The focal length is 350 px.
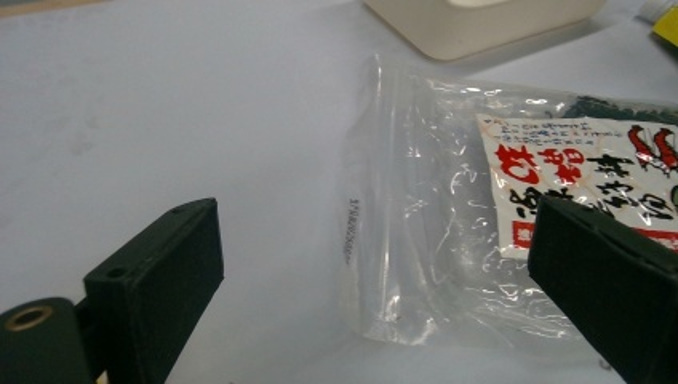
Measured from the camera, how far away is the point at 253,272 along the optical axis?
163 mm

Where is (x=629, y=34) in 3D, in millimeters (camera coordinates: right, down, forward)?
(280, -153, 333)

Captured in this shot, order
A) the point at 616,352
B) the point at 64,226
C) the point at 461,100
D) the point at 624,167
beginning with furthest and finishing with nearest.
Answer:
the point at 461,100 > the point at 624,167 > the point at 64,226 > the point at 616,352

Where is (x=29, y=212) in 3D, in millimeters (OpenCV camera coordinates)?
(-155, 10, 173)

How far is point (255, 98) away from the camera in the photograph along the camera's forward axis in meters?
0.237

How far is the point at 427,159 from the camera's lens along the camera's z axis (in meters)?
0.216

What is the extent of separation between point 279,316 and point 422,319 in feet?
0.212

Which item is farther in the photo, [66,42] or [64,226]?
[66,42]

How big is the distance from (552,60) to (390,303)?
0.873 ft

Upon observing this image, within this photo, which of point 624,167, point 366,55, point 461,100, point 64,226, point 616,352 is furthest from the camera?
point 366,55

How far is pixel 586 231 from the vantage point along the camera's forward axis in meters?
0.076

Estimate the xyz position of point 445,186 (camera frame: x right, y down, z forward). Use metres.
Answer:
(0.062, -0.003, 0.203)

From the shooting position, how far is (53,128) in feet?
0.677

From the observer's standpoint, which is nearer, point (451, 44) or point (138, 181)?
point (138, 181)

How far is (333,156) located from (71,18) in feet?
0.826

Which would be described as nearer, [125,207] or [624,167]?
[125,207]

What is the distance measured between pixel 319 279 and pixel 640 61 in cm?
34.8

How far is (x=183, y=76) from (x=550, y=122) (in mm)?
251

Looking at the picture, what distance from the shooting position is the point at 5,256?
158mm

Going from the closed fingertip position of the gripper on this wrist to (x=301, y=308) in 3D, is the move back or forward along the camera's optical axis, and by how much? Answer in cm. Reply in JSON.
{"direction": "forward", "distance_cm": 4.2}

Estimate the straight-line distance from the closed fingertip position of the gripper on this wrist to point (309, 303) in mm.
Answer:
65

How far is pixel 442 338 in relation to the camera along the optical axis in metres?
0.152

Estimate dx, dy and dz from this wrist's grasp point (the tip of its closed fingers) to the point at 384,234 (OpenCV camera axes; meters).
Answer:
(0.014, 0.015, 0.068)

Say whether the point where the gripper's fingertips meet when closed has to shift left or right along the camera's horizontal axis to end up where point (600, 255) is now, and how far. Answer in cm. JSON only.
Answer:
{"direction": "right", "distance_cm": 4.5}

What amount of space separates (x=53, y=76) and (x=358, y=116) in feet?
0.688

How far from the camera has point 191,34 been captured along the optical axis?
10.89 inches

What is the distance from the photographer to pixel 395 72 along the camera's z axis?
0.874ft
